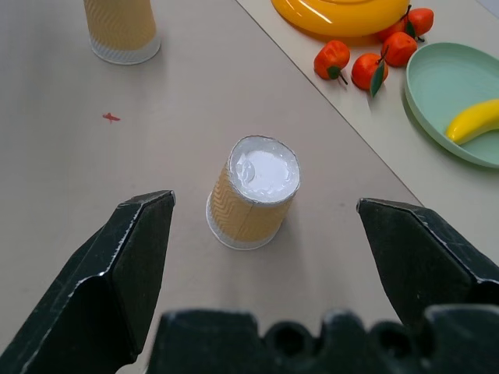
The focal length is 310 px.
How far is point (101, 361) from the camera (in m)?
0.060
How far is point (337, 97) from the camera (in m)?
0.364
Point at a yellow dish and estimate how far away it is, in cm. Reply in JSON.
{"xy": [347, 19], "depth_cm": 37.8}
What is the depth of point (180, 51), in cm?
35.3
